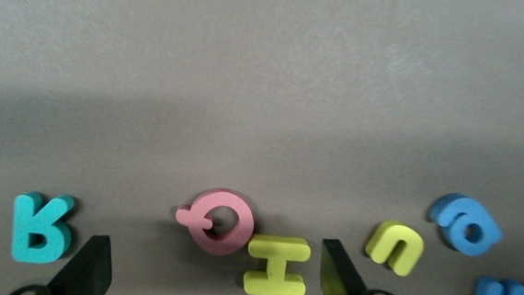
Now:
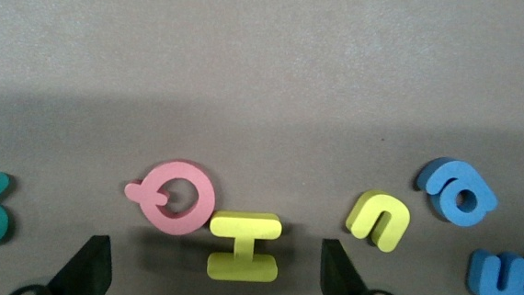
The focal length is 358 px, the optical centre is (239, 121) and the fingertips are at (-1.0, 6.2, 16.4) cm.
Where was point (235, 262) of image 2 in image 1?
[268, 280]
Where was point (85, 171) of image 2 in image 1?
[139, 196]
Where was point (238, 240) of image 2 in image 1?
[271, 261]
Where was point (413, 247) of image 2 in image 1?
[425, 272]
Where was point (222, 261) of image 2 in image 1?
[256, 279]
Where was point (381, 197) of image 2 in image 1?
[398, 227]
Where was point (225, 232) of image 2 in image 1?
[260, 254]
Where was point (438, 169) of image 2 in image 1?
[449, 204]
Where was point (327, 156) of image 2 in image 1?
[351, 189]
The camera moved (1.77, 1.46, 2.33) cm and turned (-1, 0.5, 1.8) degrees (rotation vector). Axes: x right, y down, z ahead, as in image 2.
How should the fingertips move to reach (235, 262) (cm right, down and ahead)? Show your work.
In image 1: (268, 280)
Lens distortion: small
Without the rotation = (268, 280) rotated by (1, -0.5, -1.8) degrees = (269, 272)
Parallax in x = 269 - 235 = 34 px
Pixels from centre = 269 - 239 = 30 px
Depth = (focal length * move right - pixels from centre * move ahead) / parallax = (358 * 1.77 - 30 * 2.33) / 34 = (633.66 - 69.9) / 34 = 563.76 / 34 = 16.6 cm
Right of the camera = (x - centre x) * depth / focal length = (235 - 239) * 16.6 / 358 = -0.2 cm
Down from the camera = (y - centre y) * depth / focal length = (262 - 121) * 16.6 / 358 = 6.5 cm
From the fingertips = (right, down, depth) - fingertips = (-0.2, 6.5, 16.6) - (-1.0, 6.2, 16.4) = (0.8, 0.3, 0.2) cm
Between the fingers? yes
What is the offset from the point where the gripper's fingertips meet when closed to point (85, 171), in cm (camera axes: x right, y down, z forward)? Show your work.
In image 1: (139, 196)
Lens distortion: small
Without the rotation = (139, 196) rotated by (1, -0.5, -1.8) degrees = (138, 193)
Parallax in x = 138 - 85 = 53 px
Pixels from centre = 138 - 239 = -101 px
Depth = (focal length * move right - pixels from centre * move ahead) / parallax = (358 * 1.77 - (-101) * 2.33) / 53 = (633.66 - (-235.33)) / 53 = 868.99 / 53 = 16.4 cm
Right of the camera = (x - centre x) * depth / focal length = (85 - 239) * 16.4 / 358 = -7.1 cm
Down from the camera = (y - centre y) * depth / focal length = (171 - 121) * 16.4 / 358 = 2.3 cm
From the fingertips = (right, down, depth) - fingertips = (-7.1, 2.3, 16.4) - (-1.0, 6.2, 16.4) = (-6.1, -3.9, 0.0) cm
Between the fingers? no
